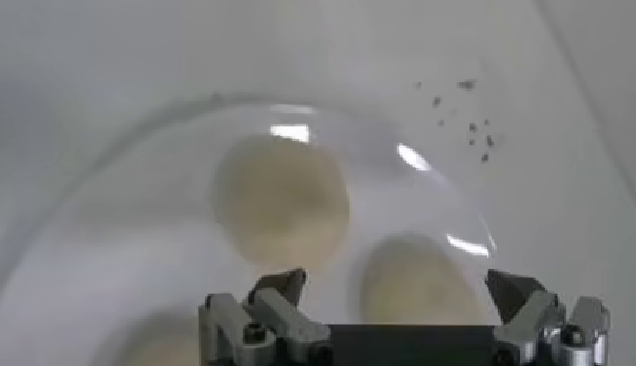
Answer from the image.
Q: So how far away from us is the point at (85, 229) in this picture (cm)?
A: 27.8cm
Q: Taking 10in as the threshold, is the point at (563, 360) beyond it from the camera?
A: No
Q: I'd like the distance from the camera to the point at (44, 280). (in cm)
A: 26.8cm
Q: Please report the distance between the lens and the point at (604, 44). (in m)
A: 0.406m
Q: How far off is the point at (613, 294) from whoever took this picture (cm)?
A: 36.9cm
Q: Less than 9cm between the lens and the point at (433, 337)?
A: No
